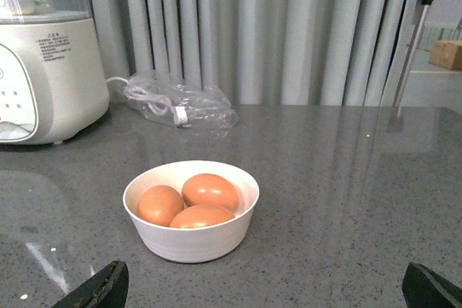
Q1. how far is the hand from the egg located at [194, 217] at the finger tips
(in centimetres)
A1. Around 17.5 centimetres to the egg located at [194, 217].

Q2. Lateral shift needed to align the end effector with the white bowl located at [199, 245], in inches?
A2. It's 1.3 inches to the left.

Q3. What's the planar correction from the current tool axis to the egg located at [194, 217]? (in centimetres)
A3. It's 3.8 centimetres to the left and 8.1 centimetres down.

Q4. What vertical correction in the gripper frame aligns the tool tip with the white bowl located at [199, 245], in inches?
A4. It's 3.8 inches down in the gripper's frame.

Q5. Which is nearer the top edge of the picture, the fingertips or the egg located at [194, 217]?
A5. The egg located at [194, 217] is nearer the top of the picture than the fingertips.

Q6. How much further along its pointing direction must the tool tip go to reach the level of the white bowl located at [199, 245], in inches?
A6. That'd be 5.3 inches.

